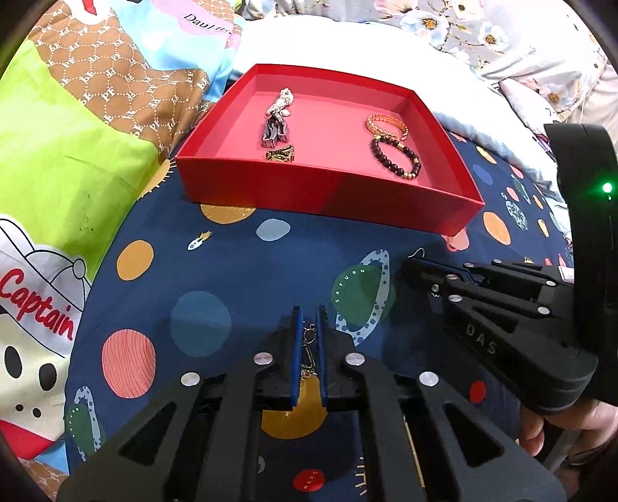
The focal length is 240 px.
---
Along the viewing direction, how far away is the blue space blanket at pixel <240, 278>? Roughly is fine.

about 0.15 m

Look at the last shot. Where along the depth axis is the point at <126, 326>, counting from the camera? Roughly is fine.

about 0.12 m

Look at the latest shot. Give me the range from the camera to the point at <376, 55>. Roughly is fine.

about 0.41 m

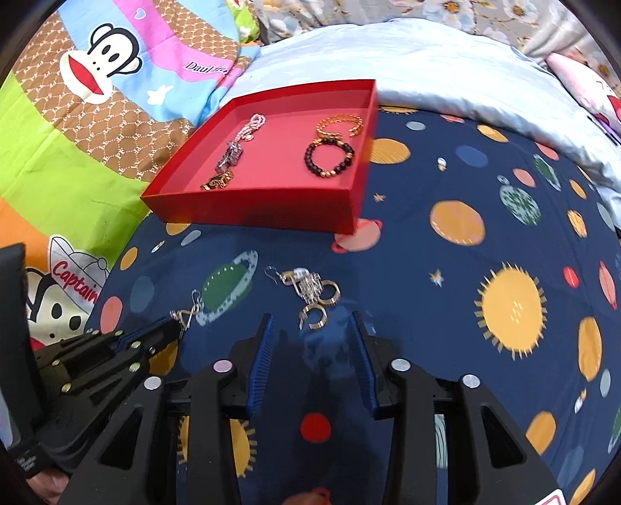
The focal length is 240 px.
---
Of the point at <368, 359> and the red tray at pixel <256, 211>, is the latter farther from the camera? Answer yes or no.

yes

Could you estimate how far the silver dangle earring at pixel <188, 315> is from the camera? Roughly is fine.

about 0.18 m

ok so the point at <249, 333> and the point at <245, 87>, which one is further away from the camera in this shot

the point at <245, 87>

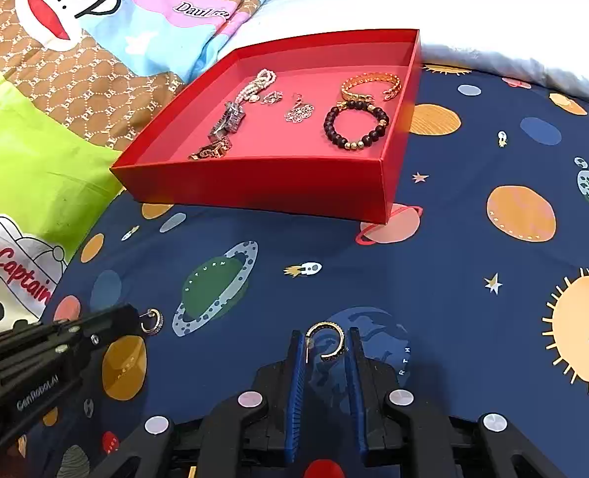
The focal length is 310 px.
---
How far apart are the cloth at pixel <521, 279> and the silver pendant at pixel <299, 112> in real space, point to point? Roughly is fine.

about 0.24 m

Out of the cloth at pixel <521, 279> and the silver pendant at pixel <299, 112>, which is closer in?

the cloth

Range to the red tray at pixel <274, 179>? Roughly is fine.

about 0.18 m

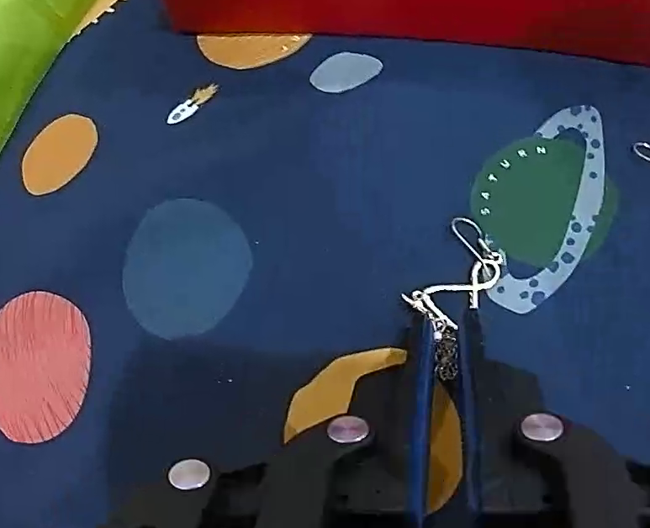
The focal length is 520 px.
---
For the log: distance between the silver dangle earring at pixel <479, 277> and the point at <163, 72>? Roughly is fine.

about 0.14 m

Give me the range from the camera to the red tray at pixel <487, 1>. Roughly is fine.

about 0.15 m

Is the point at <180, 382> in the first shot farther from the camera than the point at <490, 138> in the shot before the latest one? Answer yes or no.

no

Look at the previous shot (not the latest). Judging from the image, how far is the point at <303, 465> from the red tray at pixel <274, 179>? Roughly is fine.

about 0.15 m

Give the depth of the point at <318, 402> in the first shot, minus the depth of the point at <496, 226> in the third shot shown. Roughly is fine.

-0.03 m

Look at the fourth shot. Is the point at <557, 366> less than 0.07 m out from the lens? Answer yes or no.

no

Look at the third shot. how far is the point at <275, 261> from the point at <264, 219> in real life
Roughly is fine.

about 0.04 m

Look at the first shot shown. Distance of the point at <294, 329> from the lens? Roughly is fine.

about 0.10 m

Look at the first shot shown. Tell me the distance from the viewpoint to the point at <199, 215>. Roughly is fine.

about 0.17 m

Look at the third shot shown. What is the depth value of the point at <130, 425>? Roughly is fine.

about 0.15 m

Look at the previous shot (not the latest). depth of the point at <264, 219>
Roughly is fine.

about 0.21 m

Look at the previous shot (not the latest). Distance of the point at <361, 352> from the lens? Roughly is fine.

about 0.10 m

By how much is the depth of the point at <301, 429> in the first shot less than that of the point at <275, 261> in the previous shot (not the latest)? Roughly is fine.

0.07 m

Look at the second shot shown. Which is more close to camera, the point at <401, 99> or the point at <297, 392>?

the point at <297, 392>

